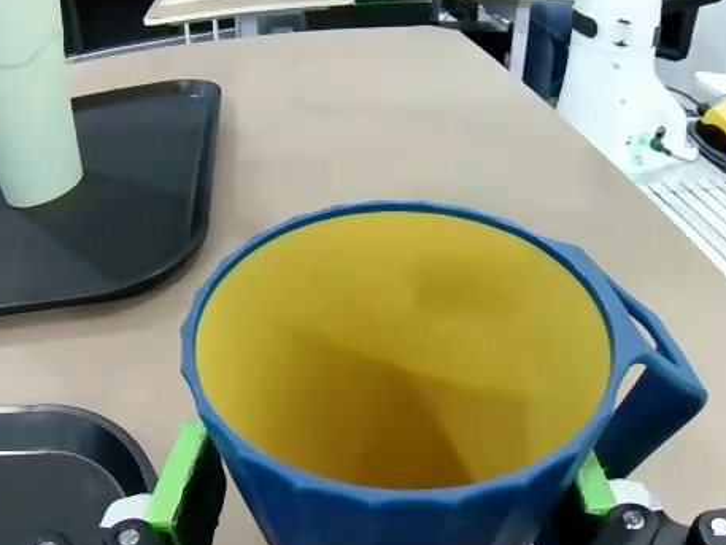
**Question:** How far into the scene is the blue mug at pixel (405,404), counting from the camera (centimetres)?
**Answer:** Close to 15.3cm.

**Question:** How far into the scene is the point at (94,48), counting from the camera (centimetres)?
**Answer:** Close to 390.2cm.

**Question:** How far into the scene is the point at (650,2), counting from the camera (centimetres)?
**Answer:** Close to 58.3cm.

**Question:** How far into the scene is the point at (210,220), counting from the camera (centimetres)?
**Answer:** Close to 34.6cm.

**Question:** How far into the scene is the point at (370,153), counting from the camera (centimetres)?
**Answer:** Close to 41.8cm.

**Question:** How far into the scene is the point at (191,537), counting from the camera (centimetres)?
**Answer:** Close to 10.4cm.

